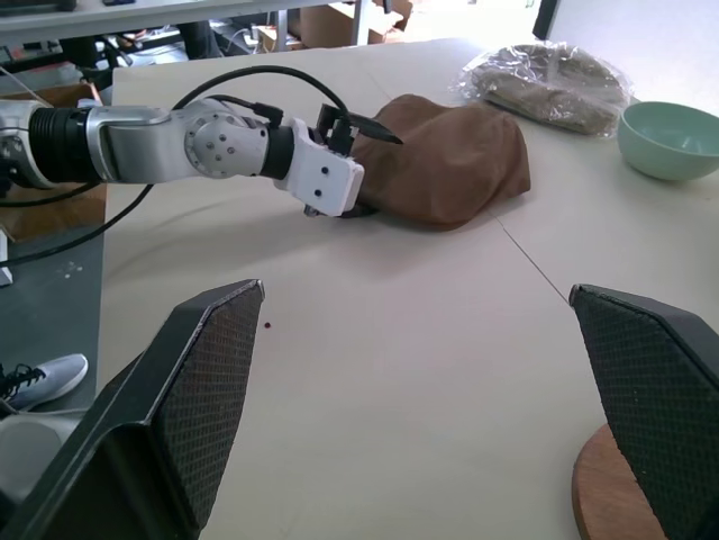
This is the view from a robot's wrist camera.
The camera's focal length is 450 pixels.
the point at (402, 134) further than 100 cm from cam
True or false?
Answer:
false
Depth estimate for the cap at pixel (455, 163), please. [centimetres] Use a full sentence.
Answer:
Measured from the camera, the cap at pixel (455, 163) is 43.6 cm away.
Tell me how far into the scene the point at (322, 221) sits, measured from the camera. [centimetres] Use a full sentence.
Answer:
Relative to the camera, the point at (322, 221) sits at a depth of 43.7 cm.
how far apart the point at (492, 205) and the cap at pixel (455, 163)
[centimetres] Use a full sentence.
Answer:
The straight-line distance between the point at (492, 205) and the cap at pixel (455, 163) is 6.9 cm.
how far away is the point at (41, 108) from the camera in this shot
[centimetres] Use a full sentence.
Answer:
From the viewpoint of this photo, the point at (41, 108) is 31.4 cm away.
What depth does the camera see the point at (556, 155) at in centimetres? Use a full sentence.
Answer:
The camera is separated from the point at (556, 155) by 54.8 cm.
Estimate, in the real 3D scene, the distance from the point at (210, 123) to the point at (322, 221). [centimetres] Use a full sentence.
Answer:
The estimated distance from the point at (322, 221) to the point at (210, 123) is 14.8 cm.
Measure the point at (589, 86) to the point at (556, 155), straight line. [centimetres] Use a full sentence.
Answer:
The Euclidean distance from the point at (589, 86) to the point at (556, 155) measures 16.1 cm.
